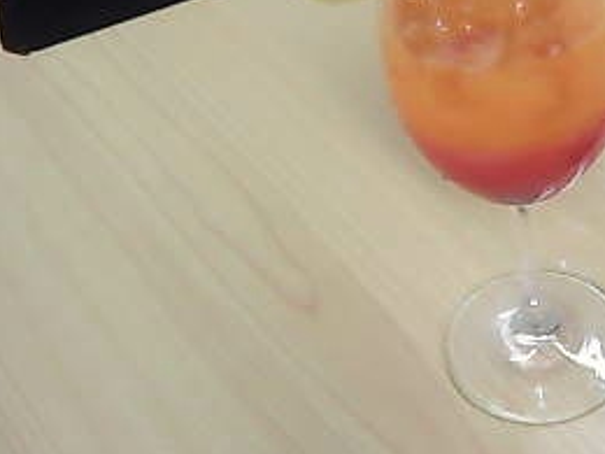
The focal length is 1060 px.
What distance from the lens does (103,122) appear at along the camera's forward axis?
590 mm

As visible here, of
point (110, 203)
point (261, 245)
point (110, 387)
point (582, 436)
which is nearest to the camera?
point (582, 436)

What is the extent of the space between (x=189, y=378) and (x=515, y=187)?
0.193m

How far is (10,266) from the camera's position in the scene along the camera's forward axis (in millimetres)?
527

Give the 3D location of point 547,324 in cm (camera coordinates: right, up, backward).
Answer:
(9.9, -4.0, -42.6)

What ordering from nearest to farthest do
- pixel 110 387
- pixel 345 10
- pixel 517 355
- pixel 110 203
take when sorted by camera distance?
pixel 517 355, pixel 110 387, pixel 110 203, pixel 345 10

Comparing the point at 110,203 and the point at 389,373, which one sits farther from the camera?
the point at 110,203

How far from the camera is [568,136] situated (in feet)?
0.971

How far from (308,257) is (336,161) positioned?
0.062 metres

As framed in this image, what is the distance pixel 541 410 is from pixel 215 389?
0.437 feet

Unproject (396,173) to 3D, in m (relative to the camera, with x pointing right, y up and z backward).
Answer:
(0.045, 0.026, -0.509)

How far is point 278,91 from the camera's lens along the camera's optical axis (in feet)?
1.882

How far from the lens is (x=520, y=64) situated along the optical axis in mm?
283

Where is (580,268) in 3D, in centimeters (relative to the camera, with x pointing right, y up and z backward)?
(11.8, -1.8, -44.3)

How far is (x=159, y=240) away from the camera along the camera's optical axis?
0.515m

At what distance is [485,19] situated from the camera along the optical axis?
28.7cm

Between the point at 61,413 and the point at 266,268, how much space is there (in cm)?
10.3

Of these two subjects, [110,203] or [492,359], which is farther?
[110,203]

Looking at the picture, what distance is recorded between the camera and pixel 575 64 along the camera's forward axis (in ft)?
0.936

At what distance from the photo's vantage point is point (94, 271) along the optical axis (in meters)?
0.511

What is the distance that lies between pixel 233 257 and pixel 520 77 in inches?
9.30
